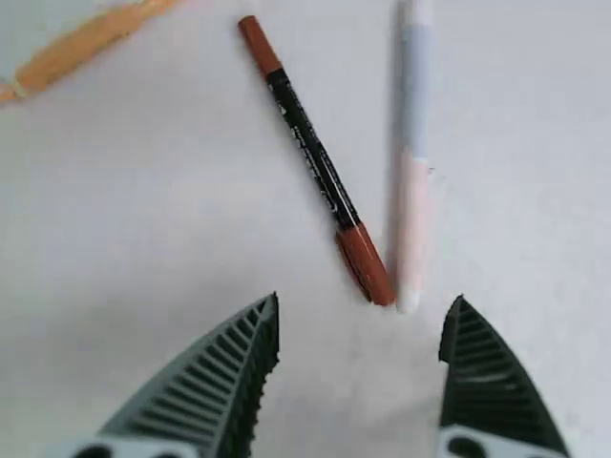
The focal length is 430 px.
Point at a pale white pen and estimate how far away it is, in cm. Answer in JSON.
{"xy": [410, 171], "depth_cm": 20.0}
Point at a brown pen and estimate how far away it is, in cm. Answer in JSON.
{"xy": [315, 162], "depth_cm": 19.1}
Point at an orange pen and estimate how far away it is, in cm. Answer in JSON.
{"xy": [82, 47], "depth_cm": 17.5}
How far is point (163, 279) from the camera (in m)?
0.196
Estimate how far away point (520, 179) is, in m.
0.208
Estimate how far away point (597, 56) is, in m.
0.205
